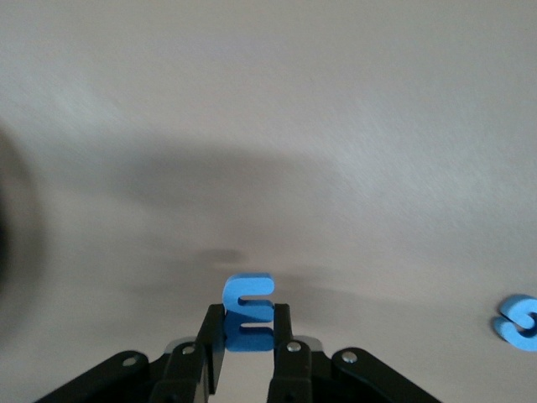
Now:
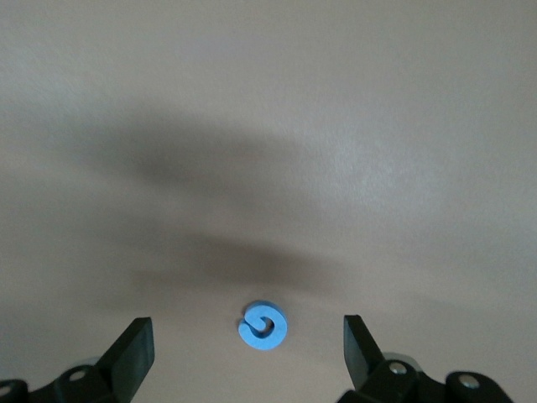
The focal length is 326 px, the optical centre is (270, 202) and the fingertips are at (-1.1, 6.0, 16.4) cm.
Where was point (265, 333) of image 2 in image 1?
[532, 332]
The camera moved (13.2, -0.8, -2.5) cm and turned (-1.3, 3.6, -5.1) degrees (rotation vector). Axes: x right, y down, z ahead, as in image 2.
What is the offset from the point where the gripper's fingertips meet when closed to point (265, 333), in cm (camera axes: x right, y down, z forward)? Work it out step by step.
In image 1: (532, 332)
Lens distortion: small
With the camera's turn undone = (532, 332) rotated by (1.3, -3.6, 5.1) degrees = (486, 338)
Shift in x = 486 - 265 = 221 px
Pixels from centre = 486 - 270 = 216 px
Depth = (focal length · move right - pixels from centre · move ahead) / shift = (326 · 13.2 - 216 · (-2.5)) / 221 = (4303.2 - (-540)) / 221 = 4843.2 / 221 = 21.9 cm
Right of the camera = (x - centre x) · depth / focal length = (265 - 270) · 21.9 / 326 = -0.3 cm
Down from the camera = (y - centre y) · depth / focal length = (333 - 202) · 21.9 / 326 = 8.8 cm
From the fingertips = (right, down, depth) - fingertips = (-0.3, 8.8, 21.9) - (-1.1, 6.0, 16.4) = (0.8, 2.8, 5.5) cm
Between the fingers? no
